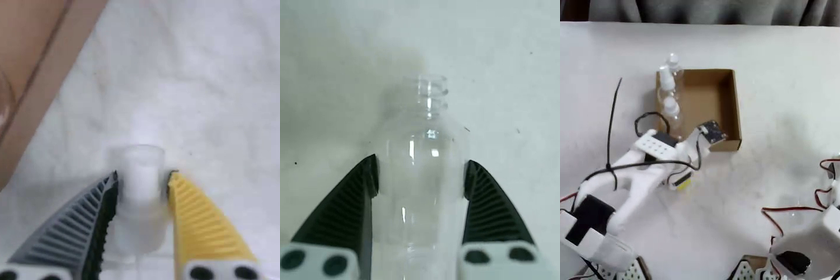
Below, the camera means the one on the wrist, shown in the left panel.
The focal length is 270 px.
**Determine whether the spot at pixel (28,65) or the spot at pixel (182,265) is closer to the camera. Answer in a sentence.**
Of the spot at pixel (28,65) and the spot at pixel (182,265), nearest the camera position is the spot at pixel (182,265).

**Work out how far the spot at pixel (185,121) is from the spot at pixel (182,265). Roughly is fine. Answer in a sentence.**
A straight line from the spot at pixel (185,121) to the spot at pixel (182,265) would be 0.06 meters long.

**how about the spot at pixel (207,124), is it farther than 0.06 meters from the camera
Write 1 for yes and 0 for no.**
1

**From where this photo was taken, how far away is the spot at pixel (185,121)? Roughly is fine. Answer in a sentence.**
The spot at pixel (185,121) has a depth from the camera of 0.13 meters.

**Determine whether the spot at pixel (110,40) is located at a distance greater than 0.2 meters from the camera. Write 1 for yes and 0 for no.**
0

